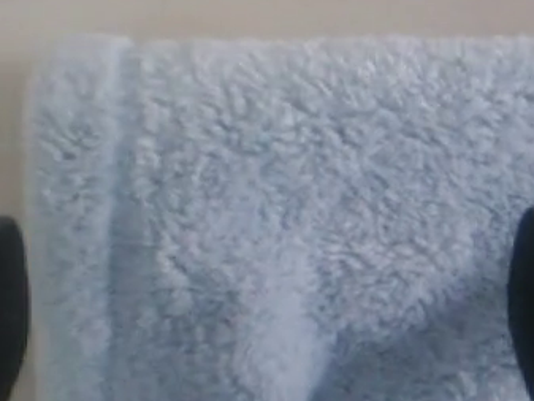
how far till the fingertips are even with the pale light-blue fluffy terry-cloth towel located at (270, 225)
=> around 40mm
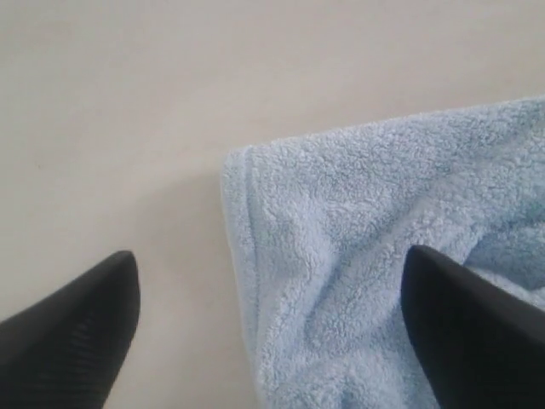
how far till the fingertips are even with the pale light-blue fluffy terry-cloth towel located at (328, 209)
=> around 112mm
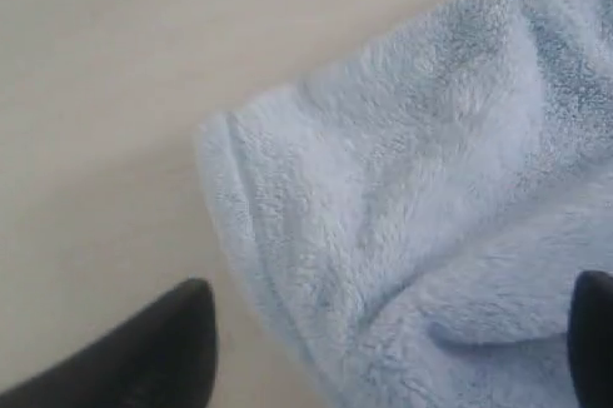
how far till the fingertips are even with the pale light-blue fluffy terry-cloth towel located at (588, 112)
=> around 160mm
